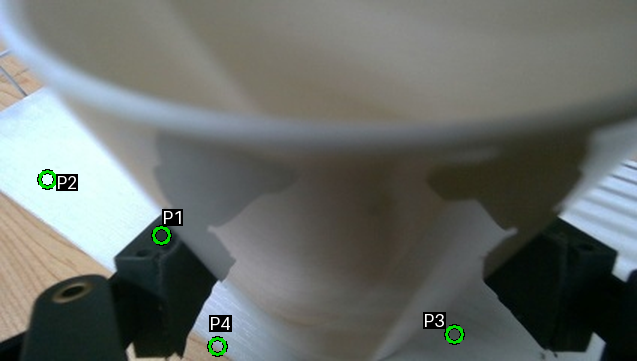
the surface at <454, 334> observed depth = 10.8 centimeters
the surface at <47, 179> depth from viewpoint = 15.2 centimeters
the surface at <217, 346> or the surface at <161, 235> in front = the surface at <161, 235>
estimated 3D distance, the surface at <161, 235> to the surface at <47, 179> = 12.4 centimeters
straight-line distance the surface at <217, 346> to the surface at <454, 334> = 7.9 centimeters
